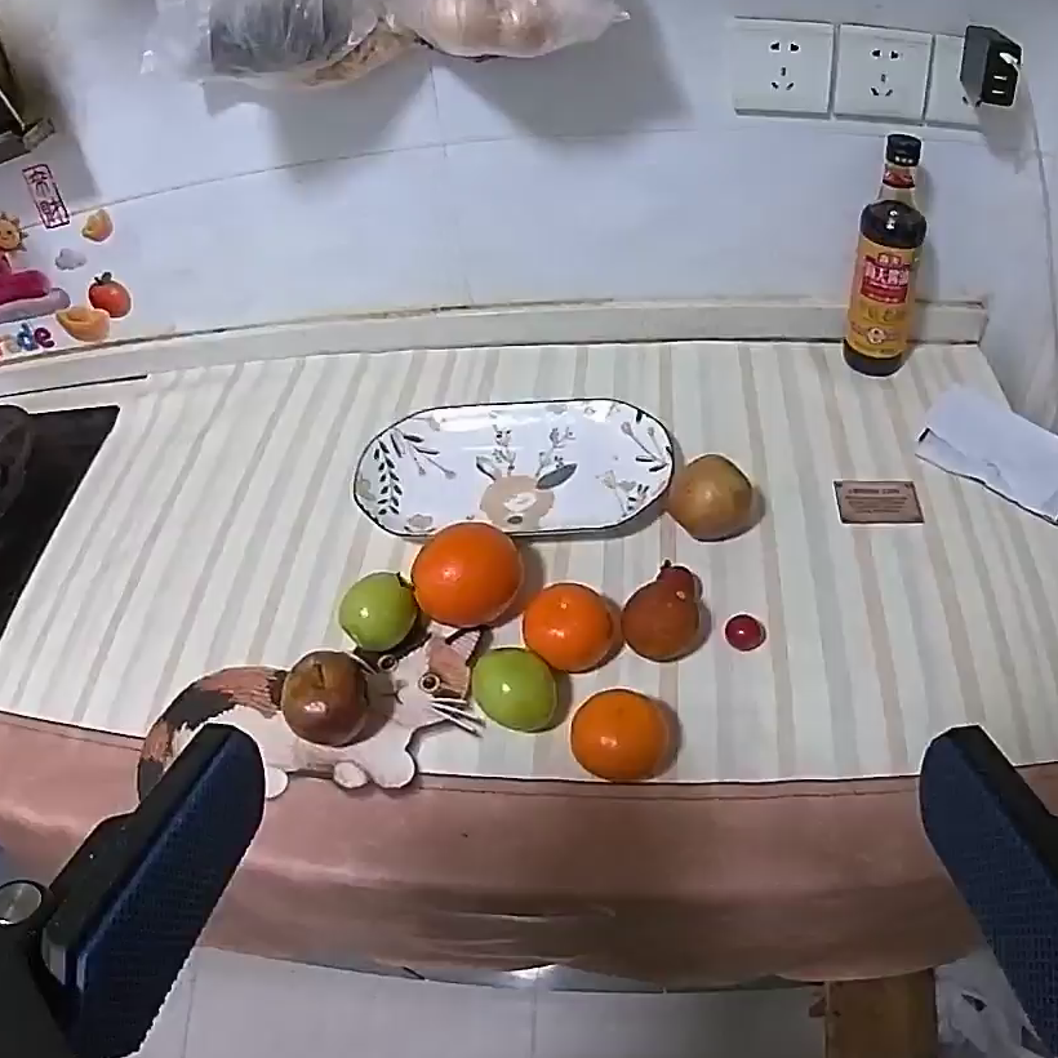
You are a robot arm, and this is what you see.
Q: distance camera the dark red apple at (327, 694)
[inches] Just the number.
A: 20.2
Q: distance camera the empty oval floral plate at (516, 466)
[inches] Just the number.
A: 28.1
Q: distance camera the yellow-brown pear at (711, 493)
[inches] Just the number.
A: 24.3
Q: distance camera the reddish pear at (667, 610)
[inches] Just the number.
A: 21.8
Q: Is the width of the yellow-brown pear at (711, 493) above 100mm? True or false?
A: False
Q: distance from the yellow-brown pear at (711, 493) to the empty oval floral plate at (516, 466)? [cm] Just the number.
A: 18.8
